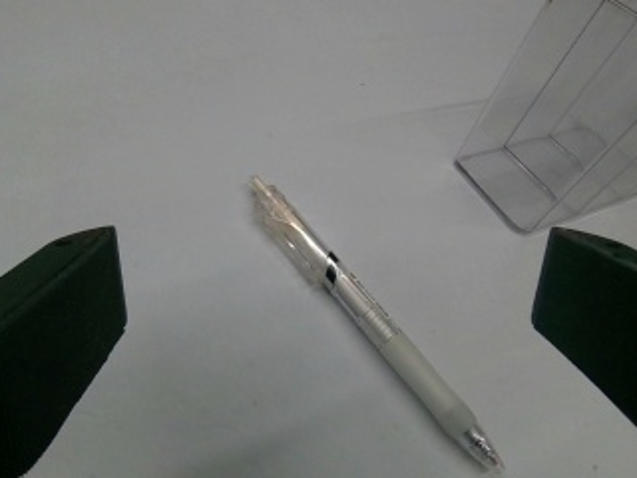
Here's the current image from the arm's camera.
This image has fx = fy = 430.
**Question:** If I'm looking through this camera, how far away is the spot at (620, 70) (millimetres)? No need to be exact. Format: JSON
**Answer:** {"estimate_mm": 166}

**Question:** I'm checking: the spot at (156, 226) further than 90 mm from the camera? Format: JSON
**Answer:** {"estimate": true}

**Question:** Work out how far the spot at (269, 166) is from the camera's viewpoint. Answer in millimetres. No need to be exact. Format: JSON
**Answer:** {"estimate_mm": 219}

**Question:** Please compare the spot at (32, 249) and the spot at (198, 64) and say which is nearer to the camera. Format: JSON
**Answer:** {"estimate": "spot at (32, 249)"}

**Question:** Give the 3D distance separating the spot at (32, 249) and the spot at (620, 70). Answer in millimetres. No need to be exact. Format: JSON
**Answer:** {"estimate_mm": 235}

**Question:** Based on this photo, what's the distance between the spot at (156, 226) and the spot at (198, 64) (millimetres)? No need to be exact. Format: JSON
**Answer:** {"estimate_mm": 125}

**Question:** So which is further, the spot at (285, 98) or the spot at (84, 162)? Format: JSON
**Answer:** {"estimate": "spot at (285, 98)"}

